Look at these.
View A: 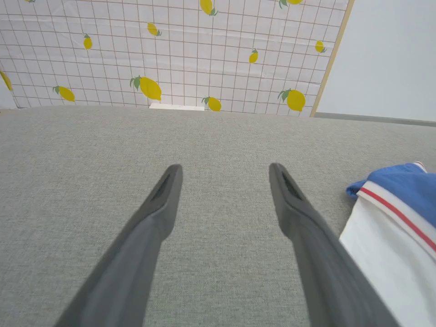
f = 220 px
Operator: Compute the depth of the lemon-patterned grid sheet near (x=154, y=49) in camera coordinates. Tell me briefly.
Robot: Depth: 77.9 centimetres.
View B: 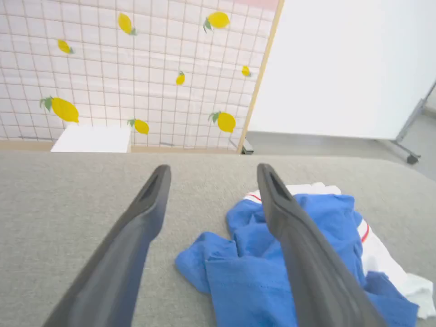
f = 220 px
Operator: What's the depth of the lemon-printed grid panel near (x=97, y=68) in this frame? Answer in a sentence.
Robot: It's roughly 68.2 centimetres from the lens.
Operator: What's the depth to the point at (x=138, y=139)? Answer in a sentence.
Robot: It's about 86.9 centimetres away.
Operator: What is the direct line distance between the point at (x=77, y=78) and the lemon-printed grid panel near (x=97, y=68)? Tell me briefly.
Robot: Best guess: 7.6 centimetres.
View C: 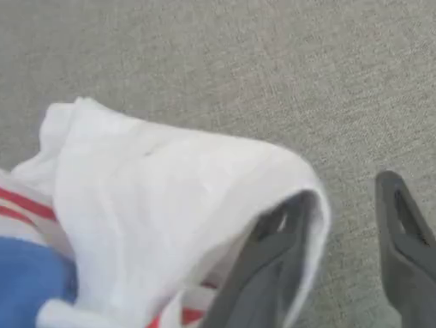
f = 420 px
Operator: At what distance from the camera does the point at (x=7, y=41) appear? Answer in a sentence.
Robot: Its depth is about 25.1 centimetres.
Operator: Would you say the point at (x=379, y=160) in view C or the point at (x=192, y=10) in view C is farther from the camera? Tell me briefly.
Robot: Probably the point at (x=192, y=10) in view C.
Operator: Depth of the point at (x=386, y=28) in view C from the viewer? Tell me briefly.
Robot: Roughly 15.0 centimetres.
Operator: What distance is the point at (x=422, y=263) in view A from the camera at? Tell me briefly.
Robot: Around 18.8 centimetres.
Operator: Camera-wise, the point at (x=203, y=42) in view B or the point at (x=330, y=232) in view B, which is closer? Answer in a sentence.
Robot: The point at (x=330, y=232) in view B sits closer.
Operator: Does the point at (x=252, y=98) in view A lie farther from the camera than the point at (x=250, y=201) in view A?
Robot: yes
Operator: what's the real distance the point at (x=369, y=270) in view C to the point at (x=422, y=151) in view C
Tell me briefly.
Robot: Somewhere around 4.1 centimetres.
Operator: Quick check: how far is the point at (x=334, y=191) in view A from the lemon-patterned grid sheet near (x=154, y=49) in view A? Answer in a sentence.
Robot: That's roughly 77.6 centimetres.
